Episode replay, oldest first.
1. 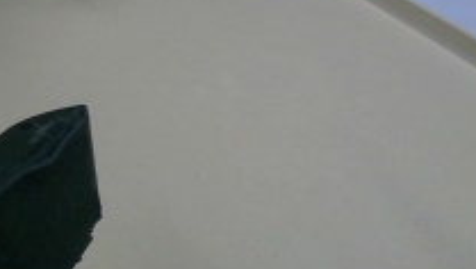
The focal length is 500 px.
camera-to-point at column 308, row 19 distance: 296 mm
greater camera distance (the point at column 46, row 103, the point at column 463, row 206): the point at column 46, row 103
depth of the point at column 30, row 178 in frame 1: 70 mm
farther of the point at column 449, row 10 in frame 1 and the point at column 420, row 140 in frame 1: the point at column 449, row 10 in frame 1
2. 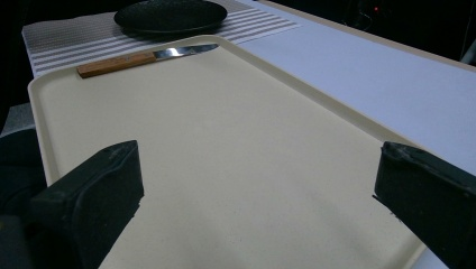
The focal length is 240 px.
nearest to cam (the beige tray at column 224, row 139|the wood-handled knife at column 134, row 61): the beige tray
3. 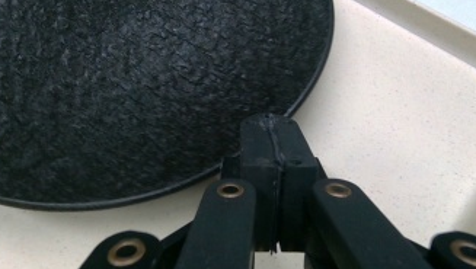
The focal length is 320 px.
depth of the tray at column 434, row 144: 140 mm
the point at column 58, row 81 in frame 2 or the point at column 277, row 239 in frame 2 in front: the point at column 277, row 239 in frame 2
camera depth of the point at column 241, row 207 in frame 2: 180 mm
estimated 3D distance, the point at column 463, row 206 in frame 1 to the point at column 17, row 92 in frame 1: 216 mm
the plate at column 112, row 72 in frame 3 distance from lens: 138 mm
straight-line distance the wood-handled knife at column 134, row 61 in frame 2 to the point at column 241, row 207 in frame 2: 262 mm
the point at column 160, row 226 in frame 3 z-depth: 123 mm
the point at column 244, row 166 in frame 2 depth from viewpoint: 210 mm
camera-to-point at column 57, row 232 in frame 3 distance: 126 mm
